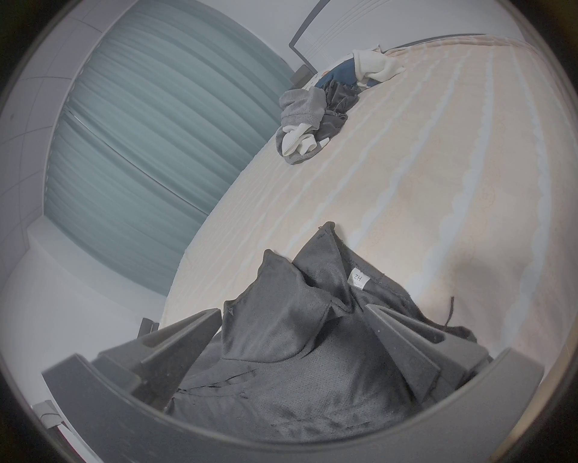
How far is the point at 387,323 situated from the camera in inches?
2.49

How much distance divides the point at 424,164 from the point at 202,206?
5.795 feet

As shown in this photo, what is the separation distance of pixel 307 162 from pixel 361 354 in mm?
356

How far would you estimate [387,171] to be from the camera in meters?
0.164

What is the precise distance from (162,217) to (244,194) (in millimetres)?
1446

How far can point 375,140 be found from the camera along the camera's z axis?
0.682 feet

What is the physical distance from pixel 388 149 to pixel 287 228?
0.637ft

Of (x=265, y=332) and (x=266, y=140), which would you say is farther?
(x=266, y=140)

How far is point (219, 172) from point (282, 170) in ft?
4.127

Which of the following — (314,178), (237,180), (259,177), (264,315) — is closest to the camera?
(264,315)

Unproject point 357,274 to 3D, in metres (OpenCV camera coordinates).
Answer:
(0.062, 0.039, 0.132)

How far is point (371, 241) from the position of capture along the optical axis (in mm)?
140

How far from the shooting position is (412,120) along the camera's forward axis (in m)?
0.165

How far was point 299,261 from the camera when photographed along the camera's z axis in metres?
0.175

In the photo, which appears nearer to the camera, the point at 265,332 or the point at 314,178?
the point at 265,332

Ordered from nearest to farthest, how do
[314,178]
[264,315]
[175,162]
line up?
[264,315] → [314,178] → [175,162]

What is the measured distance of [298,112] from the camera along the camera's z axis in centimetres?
29.1

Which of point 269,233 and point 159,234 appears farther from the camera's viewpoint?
point 159,234

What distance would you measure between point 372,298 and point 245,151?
1.596m

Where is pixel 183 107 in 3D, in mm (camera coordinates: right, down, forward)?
(-949, -1112, 992)

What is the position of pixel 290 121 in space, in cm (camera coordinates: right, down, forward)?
(0.4, -25.0, 30.9)

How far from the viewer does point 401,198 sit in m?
0.136

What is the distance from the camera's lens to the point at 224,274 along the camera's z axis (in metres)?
0.348
